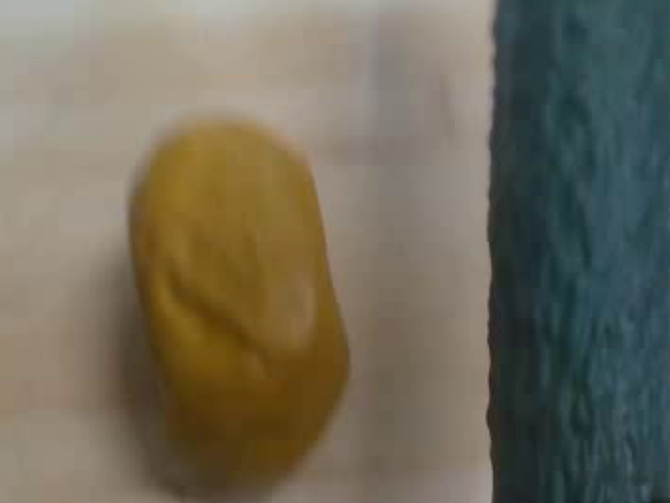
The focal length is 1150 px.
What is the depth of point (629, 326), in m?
0.172
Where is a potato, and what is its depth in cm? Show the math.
Position in the image: (236, 303)
Opposite edges: (143, 321), (332, 285)
Size in the image = √((332 − 143)² + (321 − 285)²) = 192 px
Real size ≈ 4.7 cm
Depth = focal length × real size ÷ size in the image = 1150 × 4.7 ÷ 192 = 28.2 cm
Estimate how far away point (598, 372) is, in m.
0.170
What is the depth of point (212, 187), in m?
0.285
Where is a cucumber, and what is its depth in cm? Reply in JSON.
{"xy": [585, 303], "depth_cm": 17.1}
